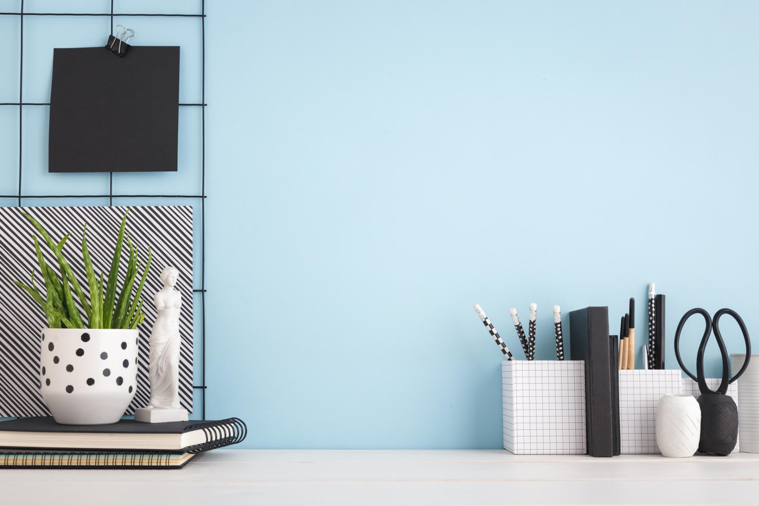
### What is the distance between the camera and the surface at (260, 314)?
1021 mm

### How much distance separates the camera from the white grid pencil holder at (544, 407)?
956 mm

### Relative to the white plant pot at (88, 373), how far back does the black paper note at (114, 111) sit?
160 mm

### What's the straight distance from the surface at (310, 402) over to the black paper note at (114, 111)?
420 mm

